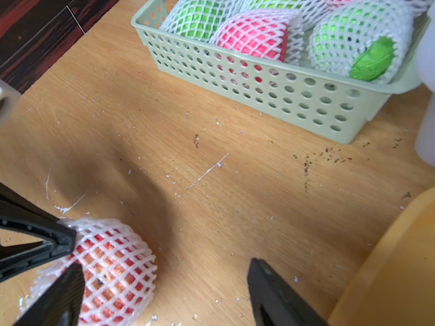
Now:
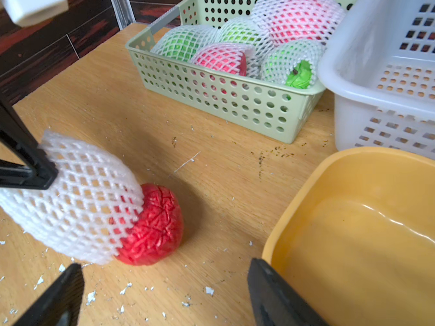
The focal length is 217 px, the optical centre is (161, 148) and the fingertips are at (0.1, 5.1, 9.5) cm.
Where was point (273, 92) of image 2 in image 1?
[332, 86]
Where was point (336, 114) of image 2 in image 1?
[428, 117]
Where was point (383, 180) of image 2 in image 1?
out of view
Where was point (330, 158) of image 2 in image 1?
[430, 194]
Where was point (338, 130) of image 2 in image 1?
[426, 137]
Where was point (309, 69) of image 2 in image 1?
[389, 48]
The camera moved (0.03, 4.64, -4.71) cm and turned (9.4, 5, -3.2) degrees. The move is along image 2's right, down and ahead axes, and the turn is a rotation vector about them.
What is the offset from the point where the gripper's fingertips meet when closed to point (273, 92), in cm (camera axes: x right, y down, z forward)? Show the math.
Same point in image 1: (332, 86)
Lens distortion: small
Without the rotation = (332, 86) rotated by (-9.4, -5, 3.2) degrees = (301, 134)
Parallax in y = 134 - 92 = 42 px
Pixels from centre = 134 - 148 = -14 px
Depth = (focal length * move down - pixels from centre * move ahead) / parallax = (217 * 4.64 - (-14) * (-4.71)) / 42 = (1006.88 - 65.94) / 42 = 940.94 / 42 = 22.4 cm
Right of the camera ~ 11.4 cm
Down from the camera ~ -5.4 cm
From the fingertips = (right, down, depth) - fingertips = (11.4, -5.4, 22.4) - (0.1, 5.1, 9.5) = (11.3, -10.5, 12.9) cm
Would the fingertips close on that exact spot? no
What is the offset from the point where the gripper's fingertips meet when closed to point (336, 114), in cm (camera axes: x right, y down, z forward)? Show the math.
Same point in image 1: (428, 117)
Lens distortion: small
Without the rotation = (428, 117) rotated by (-9.4, -5, 3.2) degrees = (384, 167)
Parallax in y = 167 - 114 = 53 px
Pixels from centre = 167 - 148 = 19 px
Depth = (focal length * move down - pixels from centre * move ahead) / parallax = (217 * 4.64 - 19 * (-4.71)) / 53 = (1006.88 - (-89.49)) / 53 = 1096.37 / 53 = 20.7 cm
Right of the camera ~ 16.6 cm
Down from the camera ~ -3.0 cm
From the fingertips = (right, down, depth) - fingertips = (16.6, -3.0, 20.7) - (0.1, 5.1, 9.5) = (16.5, -8.1, 11.2) cm
Would the fingertips close on that exact spot? no
